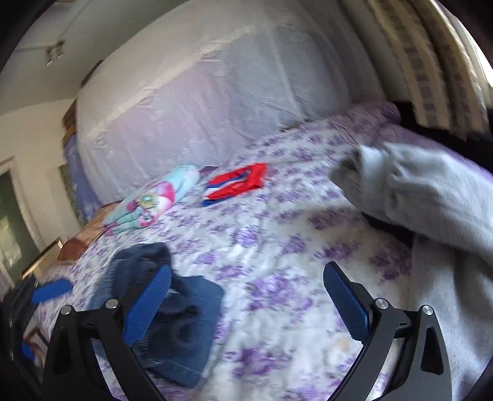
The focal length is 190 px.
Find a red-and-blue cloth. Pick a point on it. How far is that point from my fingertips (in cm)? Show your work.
Where the fingertips would meet: at (249, 262), depth ≈ 12.9 cm
Red-and-blue cloth: at (226, 185), depth ≈ 67.7 cm
Ahead = object depth - fingertip depth = 67.7 - 12.9 = 54.8 cm
Right of the fingertips ≈ -7.4 cm
Down from the fingertips ≈ -12.4 cm
Distance = √(ahead² + right² + down²) = √(54.8² + (-7.4)² + (-12.4)²) = 56.7 cm
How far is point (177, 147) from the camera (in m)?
0.94
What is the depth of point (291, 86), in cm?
67.0
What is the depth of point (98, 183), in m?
1.07
